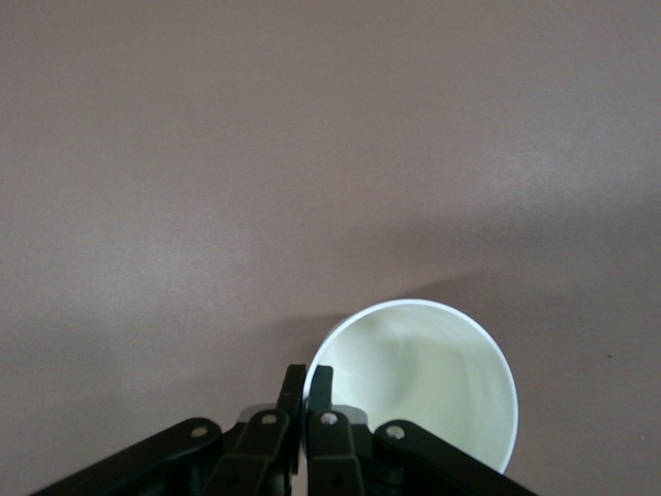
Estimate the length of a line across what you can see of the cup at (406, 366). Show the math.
Actual span ≈ 7.6 cm
Endpoints: (325, 340), (517, 403)
Apparent span = √((517 − 325)² + (403 − 340)²) = 202 px
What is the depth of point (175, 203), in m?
0.23
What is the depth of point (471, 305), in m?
0.23
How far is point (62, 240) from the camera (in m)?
0.24
